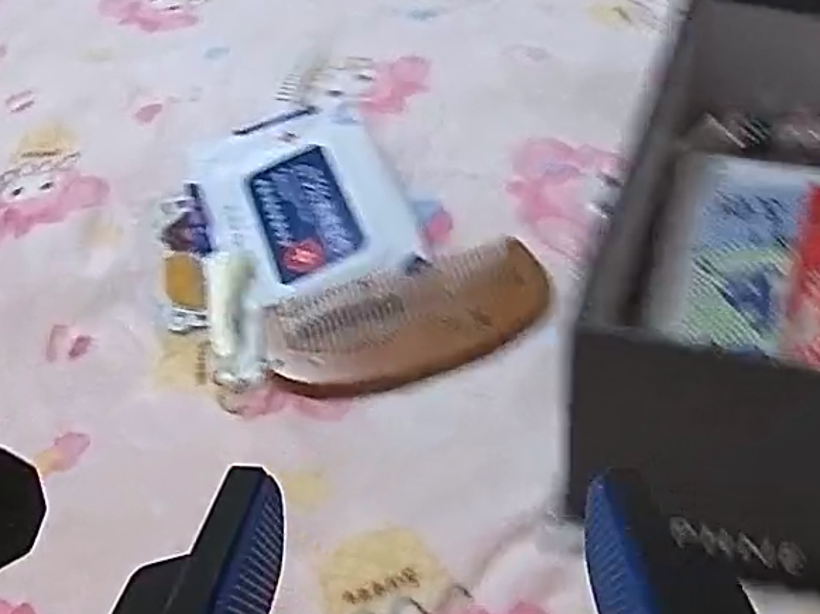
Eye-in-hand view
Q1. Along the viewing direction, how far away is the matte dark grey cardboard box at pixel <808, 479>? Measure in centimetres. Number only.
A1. 23.1

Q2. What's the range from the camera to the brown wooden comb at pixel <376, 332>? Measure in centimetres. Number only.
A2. 36.0

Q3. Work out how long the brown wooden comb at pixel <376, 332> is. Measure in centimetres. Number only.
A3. 12.3

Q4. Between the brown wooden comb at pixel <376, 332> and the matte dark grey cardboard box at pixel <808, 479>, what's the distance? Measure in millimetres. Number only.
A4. 188

